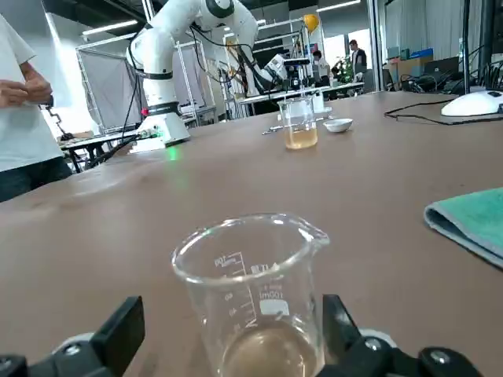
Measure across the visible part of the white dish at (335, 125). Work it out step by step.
Actual size ≈ 5.8 cm
Edges: (324, 125), (350, 125)
Apparent size = 350 - 324 = 26 px
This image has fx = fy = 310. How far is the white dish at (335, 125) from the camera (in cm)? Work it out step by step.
Distance from the camera = focal length * actual size / apparent size = 310 * 5.8 / 26 = 69.2 cm
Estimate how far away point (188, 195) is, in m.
0.47
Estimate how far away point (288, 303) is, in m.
0.13
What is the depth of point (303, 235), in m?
0.14
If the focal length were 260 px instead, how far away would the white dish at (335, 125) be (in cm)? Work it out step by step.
Distance from the camera = focal length * actual size / apparent size = 260 * 5.8 / 26 = 58.0 cm
